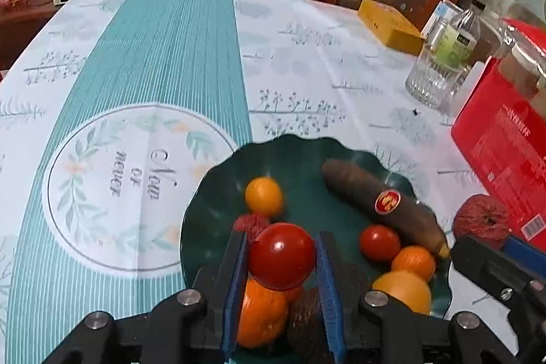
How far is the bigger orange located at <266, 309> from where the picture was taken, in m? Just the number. 0.169
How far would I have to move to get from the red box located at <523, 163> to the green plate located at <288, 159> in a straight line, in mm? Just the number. 310
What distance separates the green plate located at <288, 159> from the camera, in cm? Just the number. 30.2
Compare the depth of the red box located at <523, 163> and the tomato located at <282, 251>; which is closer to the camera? tomato
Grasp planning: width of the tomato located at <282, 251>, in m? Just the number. 0.025
